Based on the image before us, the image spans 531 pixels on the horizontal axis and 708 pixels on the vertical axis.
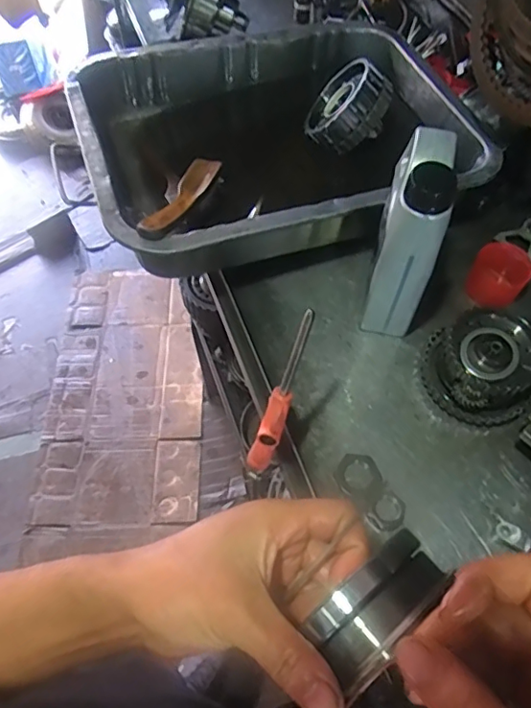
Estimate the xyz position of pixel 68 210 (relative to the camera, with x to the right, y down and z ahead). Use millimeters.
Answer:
(-689, -501, 1890)

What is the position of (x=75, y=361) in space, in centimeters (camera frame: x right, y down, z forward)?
(-56.7, 2.1, 160.9)

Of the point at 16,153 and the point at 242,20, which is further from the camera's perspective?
the point at 16,153

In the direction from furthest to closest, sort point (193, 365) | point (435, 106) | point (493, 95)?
point (193, 365), point (435, 106), point (493, 95)

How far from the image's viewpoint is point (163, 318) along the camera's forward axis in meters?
1.68

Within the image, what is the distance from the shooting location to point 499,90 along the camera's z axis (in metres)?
0.62

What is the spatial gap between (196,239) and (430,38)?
0.58 meters

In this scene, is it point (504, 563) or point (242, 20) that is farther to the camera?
point (242, 20)

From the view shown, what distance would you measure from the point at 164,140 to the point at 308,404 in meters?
0.49

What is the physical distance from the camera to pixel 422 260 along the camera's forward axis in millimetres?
516

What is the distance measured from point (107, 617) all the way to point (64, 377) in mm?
1400

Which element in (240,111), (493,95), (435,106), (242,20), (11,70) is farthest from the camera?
(11,70)

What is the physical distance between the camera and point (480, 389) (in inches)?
21.64

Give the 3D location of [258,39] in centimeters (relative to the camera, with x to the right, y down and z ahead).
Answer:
(-1.0, -45.7, 78.7)

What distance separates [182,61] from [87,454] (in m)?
1.03

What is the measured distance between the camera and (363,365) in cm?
64.0

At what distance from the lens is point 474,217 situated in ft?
2.53

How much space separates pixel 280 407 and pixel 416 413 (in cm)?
20.0

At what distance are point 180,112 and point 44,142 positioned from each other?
1523 millimetres

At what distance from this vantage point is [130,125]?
79.2 centimetres

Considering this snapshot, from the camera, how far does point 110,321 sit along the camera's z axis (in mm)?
1680

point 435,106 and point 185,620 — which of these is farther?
point 435,106

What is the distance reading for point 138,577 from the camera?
27.1 cm
